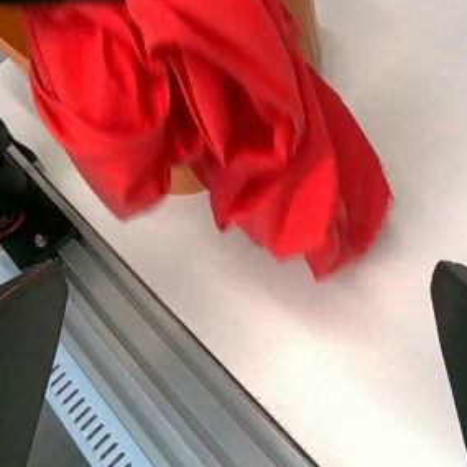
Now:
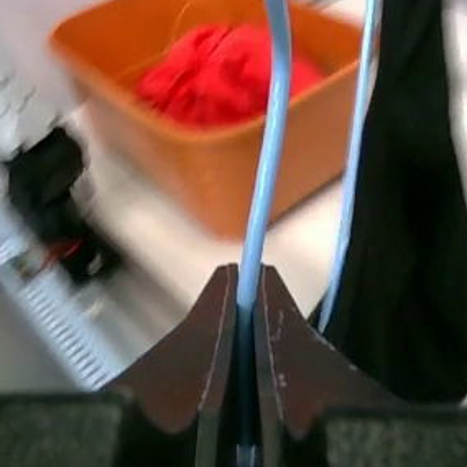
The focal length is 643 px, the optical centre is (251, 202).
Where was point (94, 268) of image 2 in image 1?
[41, 242]
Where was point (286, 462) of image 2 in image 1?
on the gripper
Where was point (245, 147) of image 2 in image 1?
hidden
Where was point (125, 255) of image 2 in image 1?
[74, 222]
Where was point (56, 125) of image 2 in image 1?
out of view
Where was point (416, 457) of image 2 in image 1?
on the gripper
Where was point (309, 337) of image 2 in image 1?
on the gripper
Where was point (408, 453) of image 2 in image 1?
on the gripper
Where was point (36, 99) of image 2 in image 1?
out of view
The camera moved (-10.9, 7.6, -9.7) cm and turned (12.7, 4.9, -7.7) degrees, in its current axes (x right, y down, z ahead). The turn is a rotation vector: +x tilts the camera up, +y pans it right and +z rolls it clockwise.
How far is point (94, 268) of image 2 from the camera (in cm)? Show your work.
Match in image 1: (41, 242)
Lens distortion: small
Without the rotation = (41, 242) rotated by (-12.7, -4.9, 7.7) degrees = (-44, 358)
Parallax in x = -44 - 94 = -138 px
Pixels from centre = -44 - 251 = -295 px
Depth = (focal length * move right - pixels from centre * move ahead) / parallax = (643 * (-10.9) - (-295) * (-9.7)) / (-138) = (-7008.7 - 2861.5) / (-138) = -9870.2 / (-138) = 71.5 cm
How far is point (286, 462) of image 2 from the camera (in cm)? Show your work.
Match in image 1: it moves with the camera, so can't triangulate
Depth by eye ~ 4.7 cm
